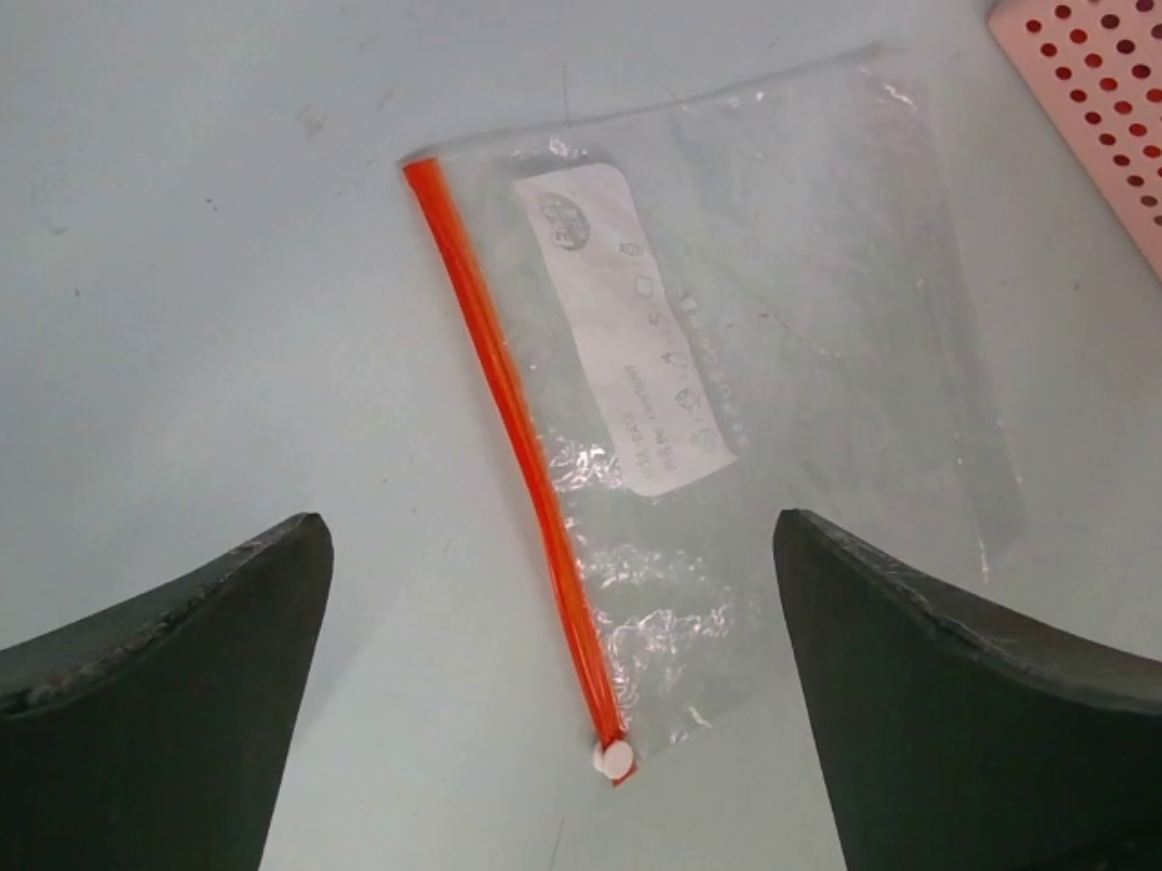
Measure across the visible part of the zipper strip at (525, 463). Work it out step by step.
Real size ≈ 24.6 cm
Edge pixels: (422, 161), (620, 739)
Size in pixels = √((620 − 422)² + (739 − 161)²) = 611 px
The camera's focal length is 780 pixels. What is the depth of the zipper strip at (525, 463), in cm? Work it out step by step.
Distance = focal length × real size / size in pixels = 780 × 24.6 / 611 = 31.4 cm
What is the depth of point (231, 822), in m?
0.107
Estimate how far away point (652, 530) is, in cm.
33.4
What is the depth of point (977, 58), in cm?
39.7
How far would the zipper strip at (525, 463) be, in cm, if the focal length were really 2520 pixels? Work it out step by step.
Distance = focal length × real size / size in pixels = 2520 × 24.6 / 611 = 101.5 cm
